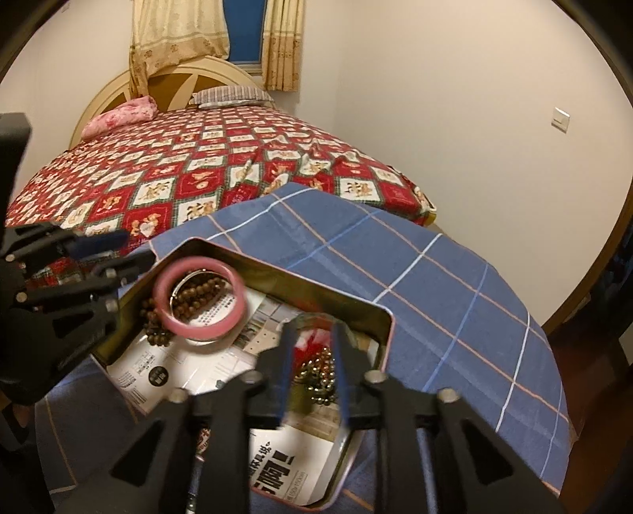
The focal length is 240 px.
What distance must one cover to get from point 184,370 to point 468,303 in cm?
30.8

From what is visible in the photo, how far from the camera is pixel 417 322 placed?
22.5cm

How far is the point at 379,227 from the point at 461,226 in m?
1.192

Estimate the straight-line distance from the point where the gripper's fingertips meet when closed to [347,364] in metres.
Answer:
0.051

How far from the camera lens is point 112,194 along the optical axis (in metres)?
0.351

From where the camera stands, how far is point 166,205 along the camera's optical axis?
1.119 ft

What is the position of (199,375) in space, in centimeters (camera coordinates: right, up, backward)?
(-8.7, -8.4, -16.6)

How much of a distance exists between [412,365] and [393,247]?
0.528ft

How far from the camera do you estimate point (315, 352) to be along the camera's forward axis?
0.162 meters

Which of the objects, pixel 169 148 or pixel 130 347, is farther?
pixel 169 148

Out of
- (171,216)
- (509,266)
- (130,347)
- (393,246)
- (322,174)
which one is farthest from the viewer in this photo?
(509,266)

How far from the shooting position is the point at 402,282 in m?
0.264

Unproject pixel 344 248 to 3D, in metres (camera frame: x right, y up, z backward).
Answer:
(0.044, 0.026, -0.293)

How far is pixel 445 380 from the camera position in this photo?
0.584 ft

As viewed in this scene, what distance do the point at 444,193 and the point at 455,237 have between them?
273mm

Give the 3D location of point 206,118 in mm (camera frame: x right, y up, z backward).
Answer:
(-574, 847, -1074)

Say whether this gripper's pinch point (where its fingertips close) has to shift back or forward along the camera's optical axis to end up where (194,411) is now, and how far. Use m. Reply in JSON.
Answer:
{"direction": "back", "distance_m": 0.072}

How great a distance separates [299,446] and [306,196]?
0.995ft

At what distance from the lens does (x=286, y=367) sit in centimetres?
7.9

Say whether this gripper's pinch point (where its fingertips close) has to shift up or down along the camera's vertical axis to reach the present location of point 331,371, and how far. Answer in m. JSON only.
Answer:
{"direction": "down", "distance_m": 0.034}

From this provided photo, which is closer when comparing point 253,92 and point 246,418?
point 246,418

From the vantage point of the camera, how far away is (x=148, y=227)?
0.308 m

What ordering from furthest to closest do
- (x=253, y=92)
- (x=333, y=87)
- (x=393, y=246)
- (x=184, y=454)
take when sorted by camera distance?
(x=333, y=87), (x=253, y=92), (x=393, y=246), (x=184, y=454)

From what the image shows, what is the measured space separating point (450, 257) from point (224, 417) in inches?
13.48

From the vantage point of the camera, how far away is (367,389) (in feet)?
0.219

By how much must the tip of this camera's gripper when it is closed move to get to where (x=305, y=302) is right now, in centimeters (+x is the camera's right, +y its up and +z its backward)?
(-0.4, 0.8, -8.1)

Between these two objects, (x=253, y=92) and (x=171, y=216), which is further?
(x=253, y=92)
